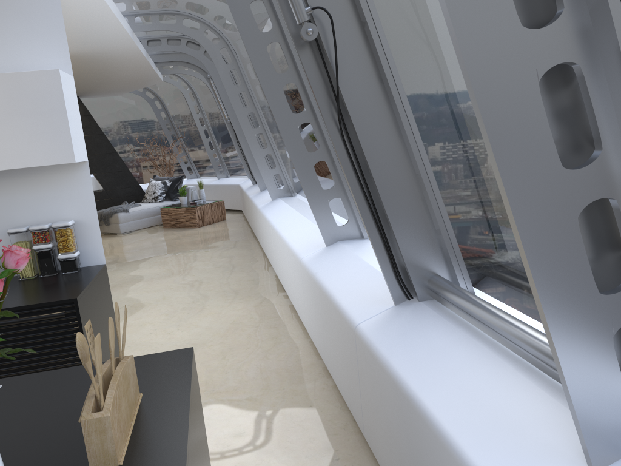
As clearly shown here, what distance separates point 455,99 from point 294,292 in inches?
120

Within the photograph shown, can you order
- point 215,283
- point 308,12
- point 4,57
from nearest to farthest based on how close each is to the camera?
point 308,12, point 4,57, point 215,283

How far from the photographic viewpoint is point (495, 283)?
2.13 m

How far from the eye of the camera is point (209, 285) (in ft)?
19.8

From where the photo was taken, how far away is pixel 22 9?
3.17 m

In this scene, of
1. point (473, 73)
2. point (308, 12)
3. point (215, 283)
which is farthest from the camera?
point (215, 283)

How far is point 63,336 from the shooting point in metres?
2.73

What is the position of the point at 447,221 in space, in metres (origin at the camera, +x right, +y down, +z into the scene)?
(0.60, -0.05, 2.35)

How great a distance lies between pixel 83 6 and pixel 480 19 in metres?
4.87

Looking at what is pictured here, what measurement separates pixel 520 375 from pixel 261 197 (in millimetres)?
6782

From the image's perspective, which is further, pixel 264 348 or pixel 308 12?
pixel 264 348

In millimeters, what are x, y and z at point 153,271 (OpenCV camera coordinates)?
(-2048, 503, 7026)

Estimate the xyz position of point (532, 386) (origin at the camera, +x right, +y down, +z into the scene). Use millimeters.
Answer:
(670, 463, 1621)

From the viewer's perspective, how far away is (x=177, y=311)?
519cm

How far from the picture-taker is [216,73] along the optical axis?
850 centimetres

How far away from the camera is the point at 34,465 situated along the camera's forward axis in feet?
4.08

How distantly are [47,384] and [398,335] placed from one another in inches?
52.6

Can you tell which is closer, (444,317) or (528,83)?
(528,83)

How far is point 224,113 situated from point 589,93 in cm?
934

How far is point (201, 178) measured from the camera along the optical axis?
13.9 metres

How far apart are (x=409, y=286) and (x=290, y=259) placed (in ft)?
6.94

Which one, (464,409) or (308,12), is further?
(308,12)

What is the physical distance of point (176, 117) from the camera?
13.4 m
